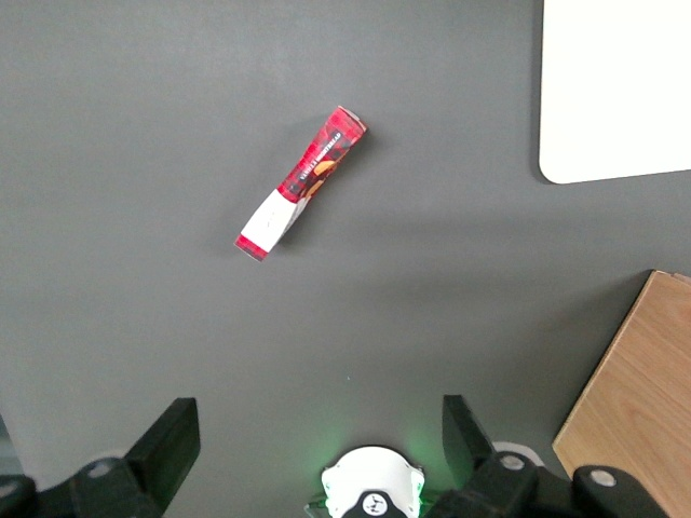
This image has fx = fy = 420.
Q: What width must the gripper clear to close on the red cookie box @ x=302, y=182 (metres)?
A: 0.041 metres
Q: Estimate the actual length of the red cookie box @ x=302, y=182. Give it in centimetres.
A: 23.4 centimetres
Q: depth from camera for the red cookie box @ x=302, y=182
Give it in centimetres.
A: 52.6 centimetres
